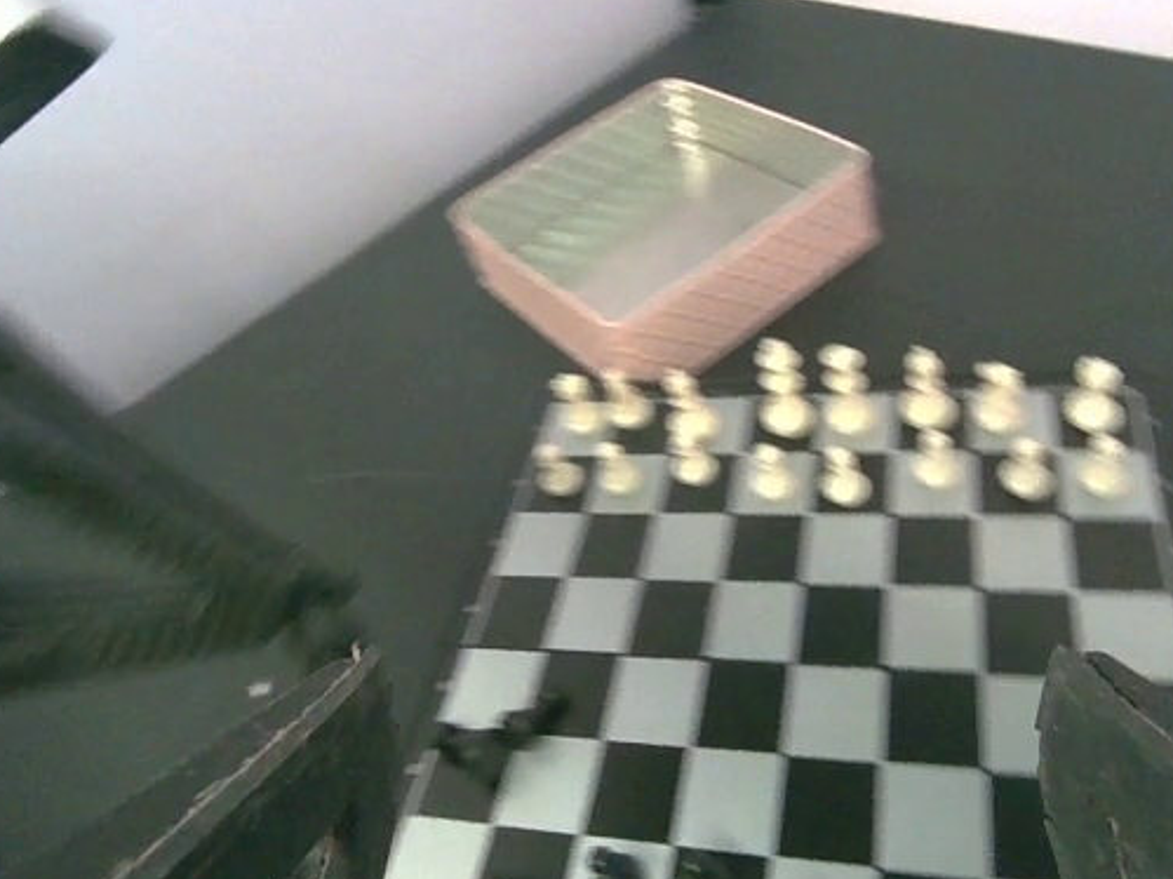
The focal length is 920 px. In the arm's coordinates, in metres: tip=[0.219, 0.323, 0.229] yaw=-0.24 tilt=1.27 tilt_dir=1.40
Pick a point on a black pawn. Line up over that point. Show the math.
Black pawn: pixel (614, 868)
Where the gripper would land: below the image
Offset right in the image ≈ -0.071 m
Offset up in the image ≈ 0.055 m
Image right, in the arm's axes = (cos(yaw), sin(yaw)) = (cos(-0.24), sin(-0.24)) = (0.971, -0.238)
Image up, in the arm's axes = (-sin(yaw), cos(yaw)) = (0.238, 0.971)
Move = offset right × image right + offset up × image up = -0.071 × (0.971, -0.238) + 0.055 × (0.238, 0.971) = (-0.056, 0.070) m
Target = tip + move = (0.219, 0.323) + (-0.056, 0.070) = (0.163, 0.393) m
Length of the move = √((-0.056)² + 0.070²) = 0.090 m
Lined up to begin with (within 0.02 m)? 0.090 ≥ 0.02, so no
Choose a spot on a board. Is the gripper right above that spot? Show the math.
Board: pixel (798, 678)
Where the gripper would land: below the image
Offset right in the image ≈ -0.012 m
Offset up in the image ≈ 0.115 m
Image right, in the arm's axes = (cos(yaw), sin(yaw)) = (cos(-0.24), sin(-0.24)) = (0.971, -0.238)
Image up, in the arm's axes = (-sin(yaw), cos(yaw)) = (0.238, 0.971)
Move = offset right × image right + offset up × image up = -0.012 × (0.971, -0.238) + 0.115 × (0.238, 0.971) = (0.016, 0.115) m
Target = tip + move = (0.219, 0.323) + (0.016, 0.115) = (0.235, 0.438) m
Length of the move = √(0.016² + 0.115²) = 0.116 m
Lined up (within 0.02 m)? 0.116 ≥ 0.02, so no
